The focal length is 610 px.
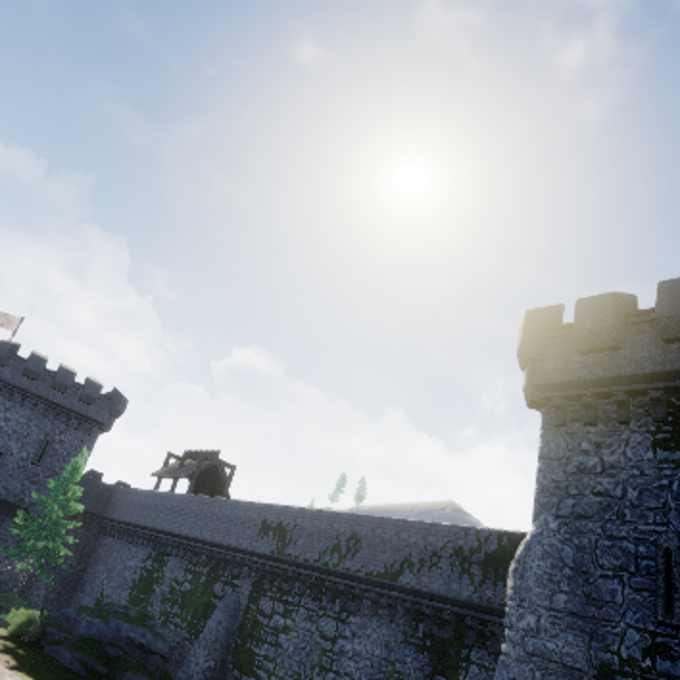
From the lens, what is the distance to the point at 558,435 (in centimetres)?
2070

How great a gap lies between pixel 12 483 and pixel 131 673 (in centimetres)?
2192

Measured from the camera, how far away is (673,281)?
736 inches

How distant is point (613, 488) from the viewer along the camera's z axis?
61.4ft

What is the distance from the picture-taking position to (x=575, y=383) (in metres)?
20.4

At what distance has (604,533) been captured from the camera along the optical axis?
18422 mm

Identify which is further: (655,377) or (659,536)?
(655,377)

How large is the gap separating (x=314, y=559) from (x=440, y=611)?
25.1 ft

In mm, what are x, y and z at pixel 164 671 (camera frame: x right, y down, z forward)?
(-9680, 17425, 35290)

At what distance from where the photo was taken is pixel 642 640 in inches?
659

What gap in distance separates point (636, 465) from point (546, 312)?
19.5 ft

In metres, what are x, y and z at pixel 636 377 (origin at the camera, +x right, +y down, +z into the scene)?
(8.46, 0.88, 18.97)

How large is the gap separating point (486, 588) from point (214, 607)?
61.1ft

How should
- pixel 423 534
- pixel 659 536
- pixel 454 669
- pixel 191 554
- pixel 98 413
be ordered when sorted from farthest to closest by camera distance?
pixel 98 413 > pixel 191 554 > pixel 423 534 > pixel 454 669 > pixel 659 536

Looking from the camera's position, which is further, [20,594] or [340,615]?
[20,594]

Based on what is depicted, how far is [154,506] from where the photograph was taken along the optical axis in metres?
46.6

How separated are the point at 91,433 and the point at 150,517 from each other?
33.7 ft

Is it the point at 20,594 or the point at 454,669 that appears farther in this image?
the point at 20,594

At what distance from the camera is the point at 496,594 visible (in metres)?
23.2

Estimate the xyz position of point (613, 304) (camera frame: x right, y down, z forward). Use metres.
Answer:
(8.35, -1.29, 19.87)

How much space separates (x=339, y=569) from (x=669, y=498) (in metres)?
15.8

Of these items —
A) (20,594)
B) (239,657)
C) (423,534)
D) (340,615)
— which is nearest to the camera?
(423,534)

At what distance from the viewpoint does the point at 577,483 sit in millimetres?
19592
